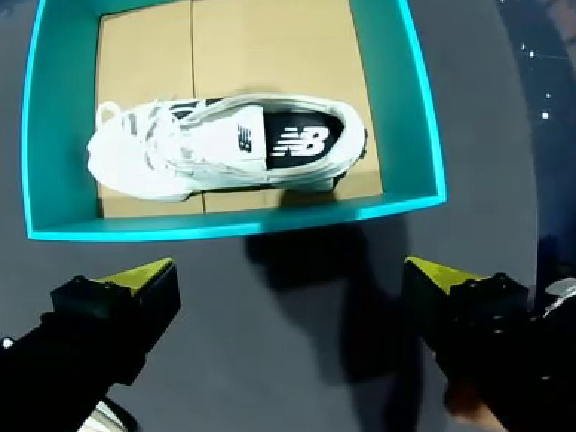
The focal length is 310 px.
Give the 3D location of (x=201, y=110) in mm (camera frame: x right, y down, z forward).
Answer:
(-75, -88, 252)

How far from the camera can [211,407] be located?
15.28 inches

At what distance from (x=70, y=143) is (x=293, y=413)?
17.86 inches

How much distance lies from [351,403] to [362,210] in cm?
33.0

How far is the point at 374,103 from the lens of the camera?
33.8 cm

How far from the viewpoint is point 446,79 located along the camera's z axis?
1.189 feet

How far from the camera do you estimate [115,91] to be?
33.8 centimetres

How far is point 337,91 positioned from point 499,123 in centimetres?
25.4

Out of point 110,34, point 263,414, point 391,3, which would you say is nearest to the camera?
point 391,3

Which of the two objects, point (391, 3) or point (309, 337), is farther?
point (309, 337)

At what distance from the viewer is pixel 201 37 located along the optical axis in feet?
1.100

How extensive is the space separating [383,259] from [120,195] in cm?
33.3

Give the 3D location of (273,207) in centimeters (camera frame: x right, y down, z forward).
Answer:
(-1.6, -1.0, 35.5)

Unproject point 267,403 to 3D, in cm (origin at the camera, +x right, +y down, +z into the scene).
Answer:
(-2.8, 26.9, 39.0)

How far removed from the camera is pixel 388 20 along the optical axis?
9.73 inches

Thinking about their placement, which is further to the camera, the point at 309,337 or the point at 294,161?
the point at 309,337

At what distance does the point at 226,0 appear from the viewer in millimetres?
330

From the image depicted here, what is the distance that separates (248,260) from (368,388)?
0.256 metres

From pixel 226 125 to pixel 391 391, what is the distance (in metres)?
0.421

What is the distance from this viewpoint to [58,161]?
26.8 cm

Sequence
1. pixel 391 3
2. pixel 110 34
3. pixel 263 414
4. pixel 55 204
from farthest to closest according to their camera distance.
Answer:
pixel 263 414
pixel 110 34
pixel 55 204
pixel 391 3

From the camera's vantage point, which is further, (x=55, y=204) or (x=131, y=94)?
(x=131, y=94)

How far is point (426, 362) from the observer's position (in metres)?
0.396
